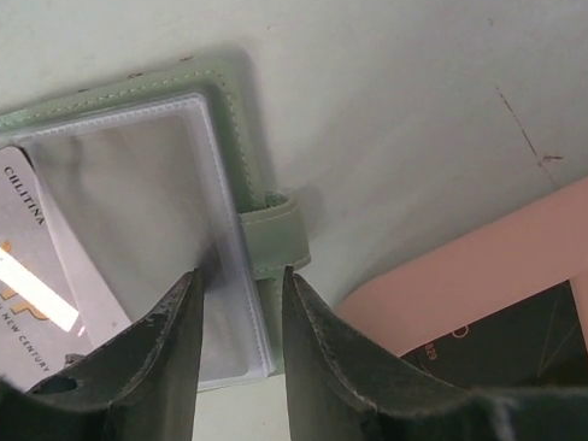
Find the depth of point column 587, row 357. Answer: 18.9 cm
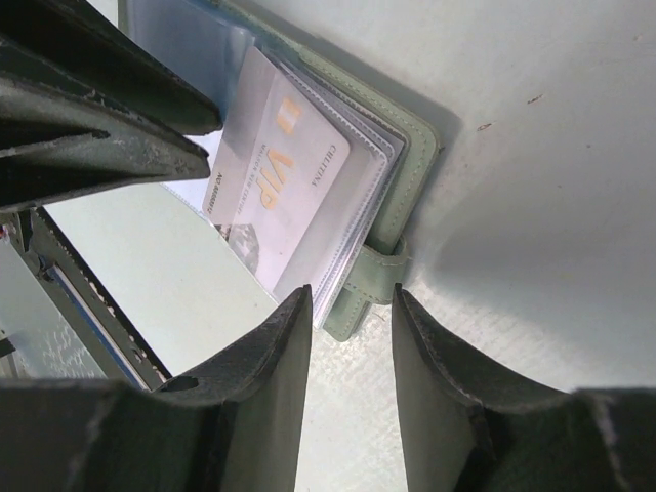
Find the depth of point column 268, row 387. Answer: 7.3 cm
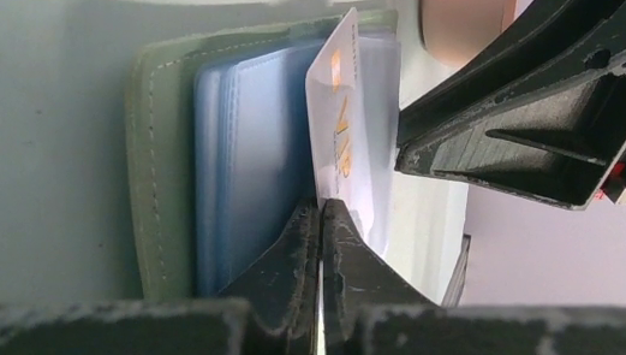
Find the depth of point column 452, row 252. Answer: 59.9 cm
